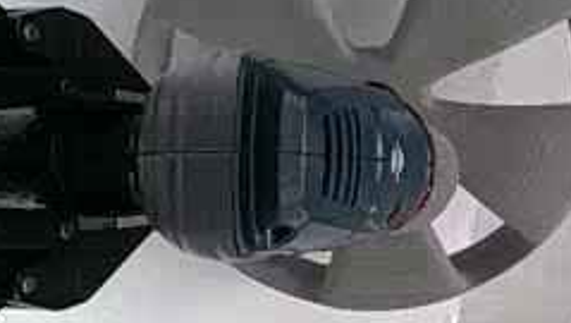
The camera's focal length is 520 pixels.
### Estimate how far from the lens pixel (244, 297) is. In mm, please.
452 mm

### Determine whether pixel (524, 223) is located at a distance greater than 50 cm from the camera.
no

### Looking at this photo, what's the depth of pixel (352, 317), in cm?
46.3 cm

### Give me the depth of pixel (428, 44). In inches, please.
11.2 in

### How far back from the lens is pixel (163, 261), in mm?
434 mm

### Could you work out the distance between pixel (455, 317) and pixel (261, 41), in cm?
32.5 cm

